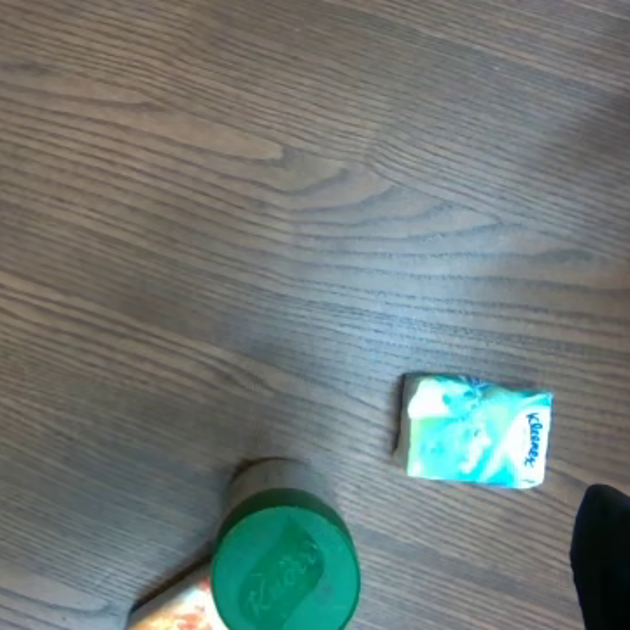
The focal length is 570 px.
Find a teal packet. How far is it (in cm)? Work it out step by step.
Location: (476, 426)
Edge pixels: (401, 422), (547, 438)
Size in pixels = √((547 − 401)² + (438 − 422)²) = 147 px
Actual size ≈ 7.5 cm
Distance from the camera = focal length × actual size ÷ size in pixels = 570 × 7.5 ÷ 147 = 29.1 cm
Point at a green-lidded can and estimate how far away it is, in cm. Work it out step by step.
Location: (286, 571)
Edge pixels: (217, 544), (352, 544)
Size in pixels = 352 − 217 = 135 px
Actual size ≈ 5.7 cm
Distance from the camera = focal length × actual size ÷ size in pixels = 570 × 5.7 ÷ 135 = 24.1 cm
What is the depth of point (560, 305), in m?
0.321
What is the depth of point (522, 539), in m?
0.321
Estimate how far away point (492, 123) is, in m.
0.323
